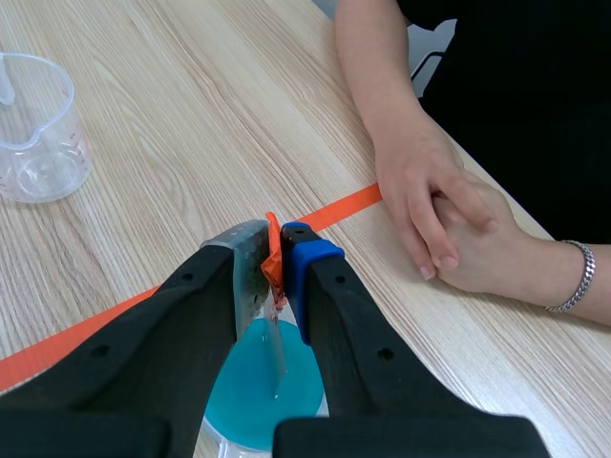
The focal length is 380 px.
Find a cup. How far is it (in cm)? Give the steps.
Location: (45, 161)
Endpoints: (45, 60), (45, 201)
Size in pixels = 201 - 60 = 141 px
Actual size: about 10.8 cm
Depth = focal length * actual size / size in pixels = 380 * 10.8 / 141 = 29.1 cm
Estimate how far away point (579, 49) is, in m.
0.366
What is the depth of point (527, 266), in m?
0.312
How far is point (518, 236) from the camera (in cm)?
31.3
